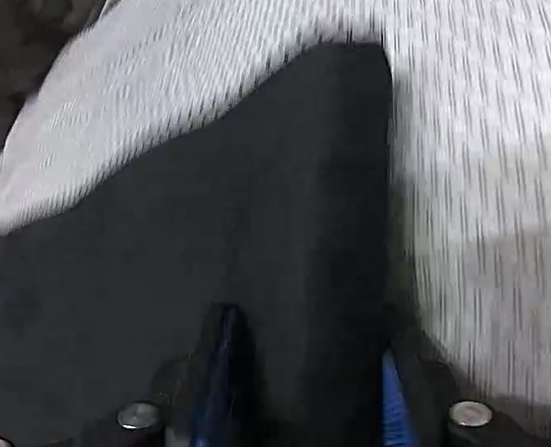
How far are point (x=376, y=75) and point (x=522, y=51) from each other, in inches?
2in

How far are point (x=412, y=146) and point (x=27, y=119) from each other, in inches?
23in

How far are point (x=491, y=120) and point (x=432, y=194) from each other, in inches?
1in

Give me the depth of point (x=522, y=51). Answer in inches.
I'd estimate 5in.

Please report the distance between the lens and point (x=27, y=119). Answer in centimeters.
Looks like 59cm.

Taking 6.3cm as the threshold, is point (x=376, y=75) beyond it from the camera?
Yes

